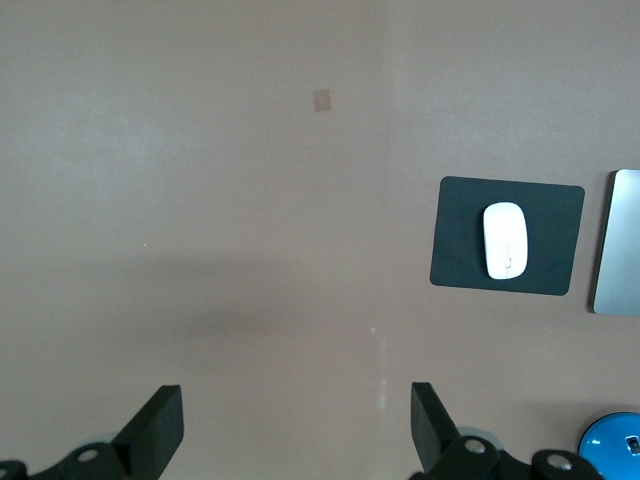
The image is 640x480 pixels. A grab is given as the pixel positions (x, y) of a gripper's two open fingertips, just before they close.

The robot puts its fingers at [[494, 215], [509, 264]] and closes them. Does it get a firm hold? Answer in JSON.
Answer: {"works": false, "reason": "too_narrow"}

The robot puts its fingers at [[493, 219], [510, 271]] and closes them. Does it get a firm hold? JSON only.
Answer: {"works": false, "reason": "too_narrow"}

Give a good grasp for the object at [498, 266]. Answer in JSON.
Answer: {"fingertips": [[475, 242], [529, 237]]}

